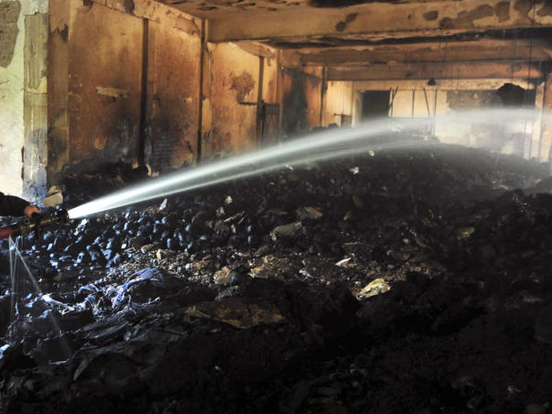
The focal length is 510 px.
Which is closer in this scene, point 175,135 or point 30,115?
point 30,115

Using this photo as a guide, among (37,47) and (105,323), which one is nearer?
(105,323)

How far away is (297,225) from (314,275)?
1.08 metres

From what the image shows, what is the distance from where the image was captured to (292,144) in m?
15.5

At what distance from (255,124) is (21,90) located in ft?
24.4

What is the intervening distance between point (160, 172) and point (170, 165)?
371 millimetres

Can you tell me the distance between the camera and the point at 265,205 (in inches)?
275

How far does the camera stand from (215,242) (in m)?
6.05

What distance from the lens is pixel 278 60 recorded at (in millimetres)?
14228

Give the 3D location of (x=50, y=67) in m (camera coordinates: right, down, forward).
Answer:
(-2.96, -1.83, 6.38)

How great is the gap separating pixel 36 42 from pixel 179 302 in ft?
14.7

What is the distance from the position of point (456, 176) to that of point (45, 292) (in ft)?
34.7

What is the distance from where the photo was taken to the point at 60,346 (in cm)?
331

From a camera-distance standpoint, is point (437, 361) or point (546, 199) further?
point (546, 199)

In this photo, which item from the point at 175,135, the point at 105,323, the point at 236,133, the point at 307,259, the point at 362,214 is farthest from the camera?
the point at 236,133

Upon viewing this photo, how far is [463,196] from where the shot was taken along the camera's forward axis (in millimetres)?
10906

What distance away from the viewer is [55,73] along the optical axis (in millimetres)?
6442

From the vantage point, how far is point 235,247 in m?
6.00

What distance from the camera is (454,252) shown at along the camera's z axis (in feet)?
18.6

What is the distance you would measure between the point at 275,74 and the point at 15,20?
8.57 metres

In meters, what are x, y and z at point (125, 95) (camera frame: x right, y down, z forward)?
(-2.41, -1.78, 7.96)

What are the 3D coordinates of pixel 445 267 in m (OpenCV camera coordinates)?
(1.66, 0.60, 5.39)

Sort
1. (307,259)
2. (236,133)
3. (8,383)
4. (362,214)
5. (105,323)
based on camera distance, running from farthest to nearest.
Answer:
(236,133) > (362,214) > (307,259) > (105,323) > (8,383)
